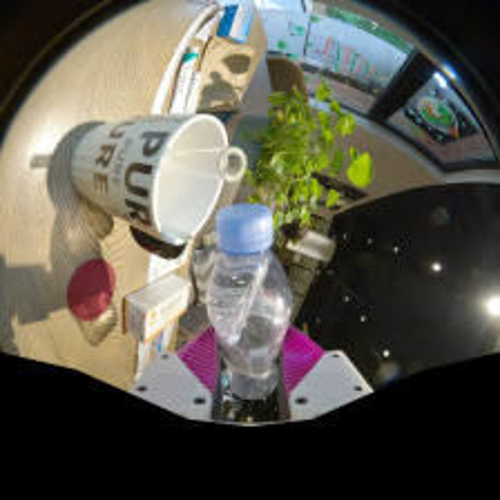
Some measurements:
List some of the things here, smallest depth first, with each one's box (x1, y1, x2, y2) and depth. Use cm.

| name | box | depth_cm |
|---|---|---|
| white paper cup | [71, 114, 246, 246] | 7.9 |
| small white box | [125, 275, 190, 344] | 26.0 |
| green potted plant | [241, 74, 373, 239] | 27.0 |

